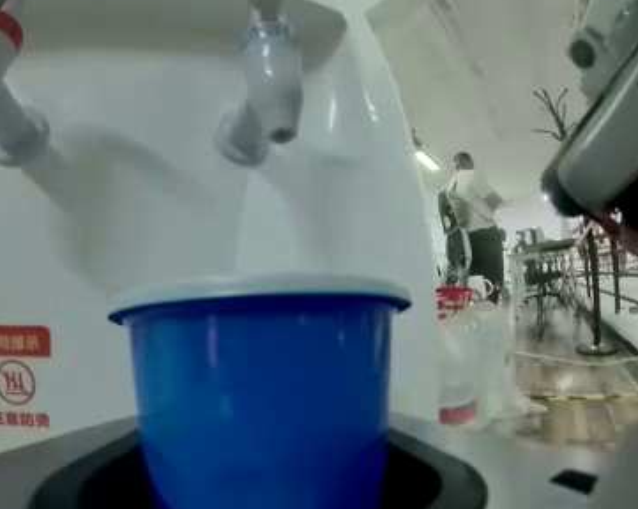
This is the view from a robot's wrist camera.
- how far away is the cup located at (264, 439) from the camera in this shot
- 0.053 m
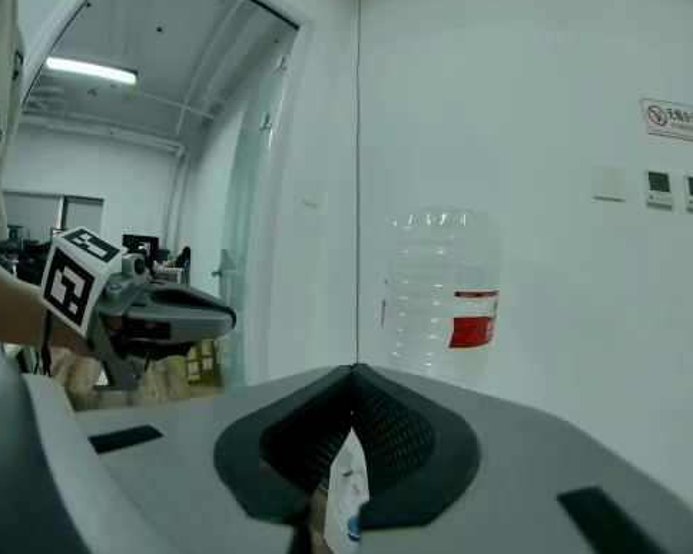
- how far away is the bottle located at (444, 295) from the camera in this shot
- 0.344 m
